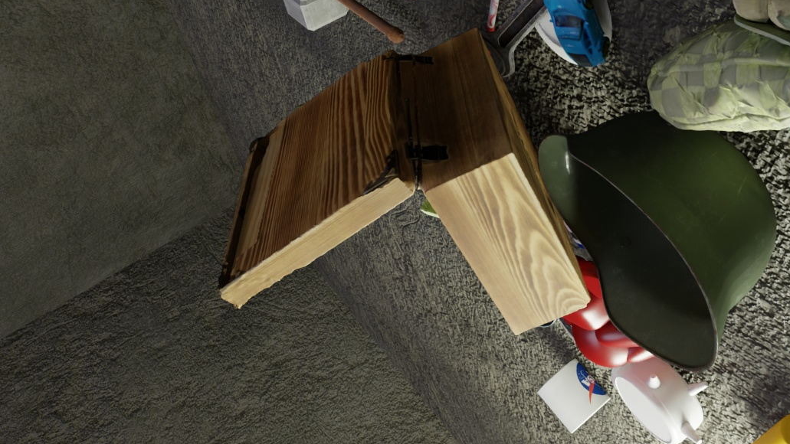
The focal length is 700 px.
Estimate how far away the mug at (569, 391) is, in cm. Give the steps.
Edges: (554, 374), (591, 417)
Real size ≈ 10.0 cm
Apparent size = √((591 − 554)² + (417 − 374)²) = 57 px
Depth = focal length × real size / apparent size = 700 × 10.0 / 57 = 122.8 cm
